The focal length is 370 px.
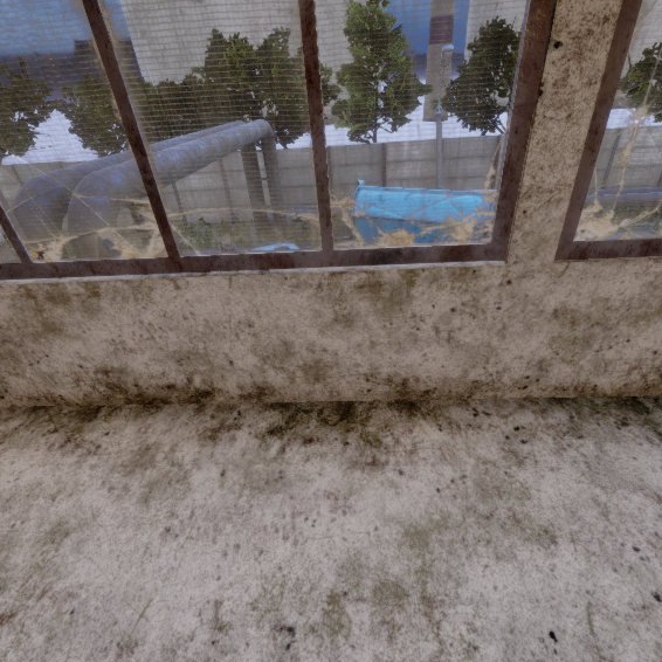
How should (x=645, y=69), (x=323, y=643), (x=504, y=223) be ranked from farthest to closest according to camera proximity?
(x=645, y=69), (x=504, y=223), (x=323, y=643)

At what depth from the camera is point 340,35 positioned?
73099mm

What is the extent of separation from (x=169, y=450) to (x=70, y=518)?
1.51 ft

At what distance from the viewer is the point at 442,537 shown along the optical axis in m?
1.44

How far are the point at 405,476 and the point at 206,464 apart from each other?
0.96m

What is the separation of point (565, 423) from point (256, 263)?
5.69 ft

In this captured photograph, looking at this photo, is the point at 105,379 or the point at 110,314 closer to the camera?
the point at 110,314

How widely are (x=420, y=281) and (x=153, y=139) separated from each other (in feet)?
89.6

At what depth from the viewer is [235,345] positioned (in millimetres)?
1981

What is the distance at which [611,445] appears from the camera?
1.73 m

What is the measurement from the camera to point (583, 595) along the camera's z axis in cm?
123

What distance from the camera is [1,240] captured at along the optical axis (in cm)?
621

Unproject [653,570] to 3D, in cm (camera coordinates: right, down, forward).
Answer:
(115, 86, 127)

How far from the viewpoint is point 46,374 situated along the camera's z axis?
2.19m

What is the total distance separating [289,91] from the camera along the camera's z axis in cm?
1932

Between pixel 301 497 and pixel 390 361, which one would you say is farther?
pixel 390 361

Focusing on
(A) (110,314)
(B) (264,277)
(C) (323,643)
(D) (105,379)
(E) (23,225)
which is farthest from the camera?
(E) (23,225)

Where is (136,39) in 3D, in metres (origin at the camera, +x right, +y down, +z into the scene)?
(-38.70, -58.18, 77.80)

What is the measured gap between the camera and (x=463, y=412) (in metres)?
1.99

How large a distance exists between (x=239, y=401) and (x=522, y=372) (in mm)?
1585

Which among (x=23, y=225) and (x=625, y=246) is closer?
(x=625, y=246)

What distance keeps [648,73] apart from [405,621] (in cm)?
2786

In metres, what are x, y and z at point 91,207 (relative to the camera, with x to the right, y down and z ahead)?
(-3.25, -1.68, 5.28)
